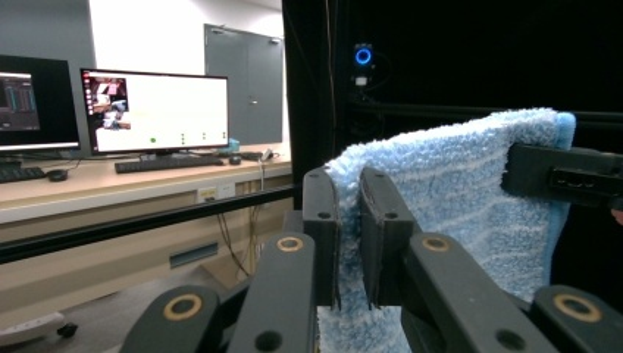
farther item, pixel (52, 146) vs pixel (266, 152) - Pixel (266, 152)
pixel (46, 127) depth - 1.26 m
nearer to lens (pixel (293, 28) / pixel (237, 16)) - Pixel (293, 28)
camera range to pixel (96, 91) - 1.31 m
